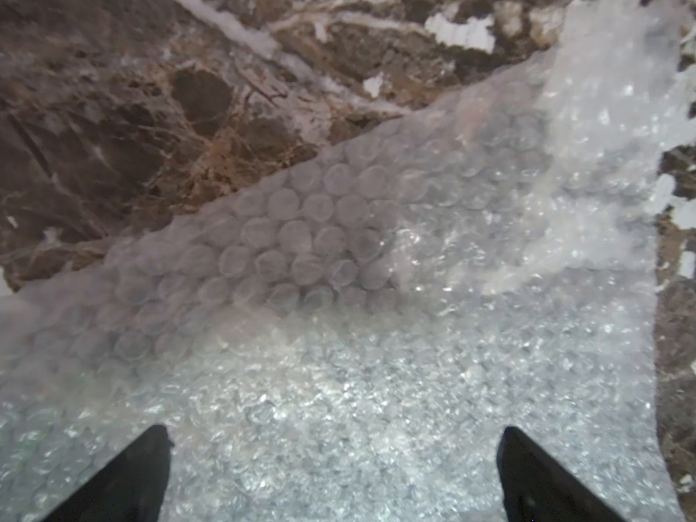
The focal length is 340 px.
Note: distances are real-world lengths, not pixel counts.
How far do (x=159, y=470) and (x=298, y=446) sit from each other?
0.067 meters

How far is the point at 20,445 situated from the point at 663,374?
28.0cm

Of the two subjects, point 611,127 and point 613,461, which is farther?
point 613,461

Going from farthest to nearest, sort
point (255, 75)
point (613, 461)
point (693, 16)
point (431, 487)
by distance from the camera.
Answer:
point (613, 461)
point (431, 487)
point (693, 16)
point (255, 75)

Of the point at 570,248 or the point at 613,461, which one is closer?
the point at 570,248

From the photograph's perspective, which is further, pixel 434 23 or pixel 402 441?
pixel 402 441

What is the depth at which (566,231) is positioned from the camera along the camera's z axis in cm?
13.5

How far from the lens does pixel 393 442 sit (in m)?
0.154

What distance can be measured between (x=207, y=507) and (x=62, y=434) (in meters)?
0.063

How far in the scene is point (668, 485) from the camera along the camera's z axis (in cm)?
21.1

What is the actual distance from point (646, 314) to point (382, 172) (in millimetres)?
142

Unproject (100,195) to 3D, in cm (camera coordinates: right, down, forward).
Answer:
(-7.3, -1.8, 9.6)

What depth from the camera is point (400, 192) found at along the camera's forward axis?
115 millimetres

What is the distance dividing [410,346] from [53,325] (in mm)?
125

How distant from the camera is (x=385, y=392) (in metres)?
0.143

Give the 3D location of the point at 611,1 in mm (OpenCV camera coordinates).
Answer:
(84, -77, 109)

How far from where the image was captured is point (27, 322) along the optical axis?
0.103m

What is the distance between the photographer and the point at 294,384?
0.433 ft

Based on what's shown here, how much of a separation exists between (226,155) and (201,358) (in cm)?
6.8

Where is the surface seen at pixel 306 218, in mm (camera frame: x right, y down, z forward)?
(-14, -13, 111)

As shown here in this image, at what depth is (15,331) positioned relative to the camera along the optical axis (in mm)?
103

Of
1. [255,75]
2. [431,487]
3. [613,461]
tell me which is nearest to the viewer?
[255,75]

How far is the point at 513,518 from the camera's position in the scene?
9.2 centimetres
